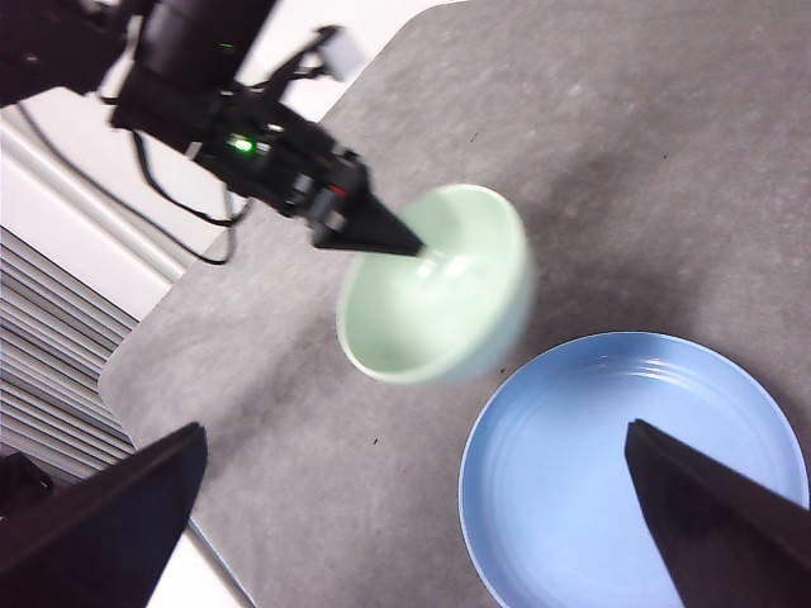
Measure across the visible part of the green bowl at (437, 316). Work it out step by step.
Physical span: about 13.9 cm
Edge pixels: (366, 373), (518, 216)
Apparent span = sqrt((518 - 366)^2 + (373 - 216)^2) = 219 px
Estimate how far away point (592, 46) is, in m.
0.649
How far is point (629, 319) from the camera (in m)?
0.423
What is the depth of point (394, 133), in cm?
75.7
